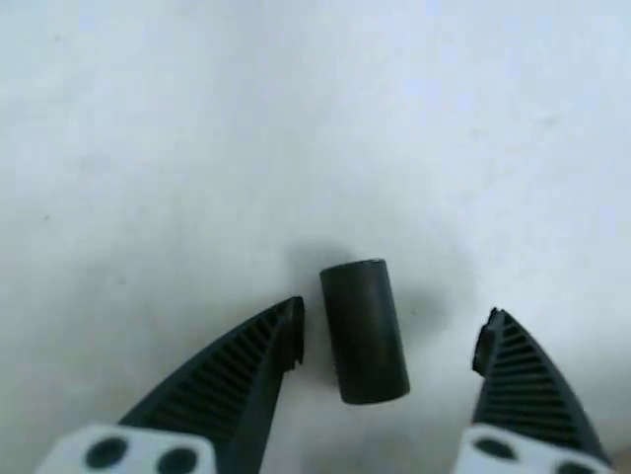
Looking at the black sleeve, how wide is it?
It's about 22mm across.
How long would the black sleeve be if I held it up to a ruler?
It measures roughly 42mm.
